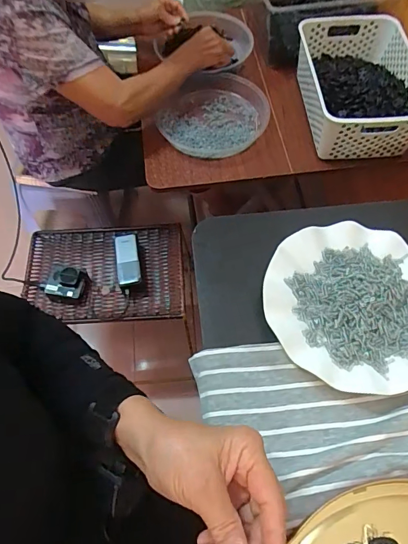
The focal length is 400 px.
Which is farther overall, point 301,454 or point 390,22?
point 390,22

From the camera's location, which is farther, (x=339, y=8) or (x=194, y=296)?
(x=194, y=296)

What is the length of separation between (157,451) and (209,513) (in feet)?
0.174

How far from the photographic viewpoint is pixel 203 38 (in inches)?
33.81

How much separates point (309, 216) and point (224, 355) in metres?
0.187

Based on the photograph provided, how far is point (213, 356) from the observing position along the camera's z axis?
400mm

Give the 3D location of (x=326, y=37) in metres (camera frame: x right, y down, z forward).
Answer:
(0.268, -0.515, 0.889)

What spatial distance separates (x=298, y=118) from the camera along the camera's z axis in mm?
836

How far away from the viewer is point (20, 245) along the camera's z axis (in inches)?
50.84

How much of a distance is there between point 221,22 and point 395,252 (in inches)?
33.55

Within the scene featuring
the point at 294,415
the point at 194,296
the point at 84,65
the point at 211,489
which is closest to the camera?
the point at 211,489

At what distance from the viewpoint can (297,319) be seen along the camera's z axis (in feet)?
1.346

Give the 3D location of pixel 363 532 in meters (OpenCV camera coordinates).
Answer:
(0.130, 0.212, 0.327)

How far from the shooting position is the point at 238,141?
2.733 feet

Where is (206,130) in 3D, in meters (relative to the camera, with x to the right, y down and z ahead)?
(0.005, -0.298, 0.848)

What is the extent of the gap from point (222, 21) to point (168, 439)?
104.8 centimetres

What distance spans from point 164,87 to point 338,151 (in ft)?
1.205

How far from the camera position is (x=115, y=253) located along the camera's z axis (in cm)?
92.9

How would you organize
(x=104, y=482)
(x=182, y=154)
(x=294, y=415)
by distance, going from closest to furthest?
(x=104, y=482) → (x=294, y=415) → (x=182, y=154)

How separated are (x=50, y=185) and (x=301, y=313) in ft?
2.910

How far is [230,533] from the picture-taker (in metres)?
0.264

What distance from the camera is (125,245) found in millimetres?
923

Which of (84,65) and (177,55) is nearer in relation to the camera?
(84,65)
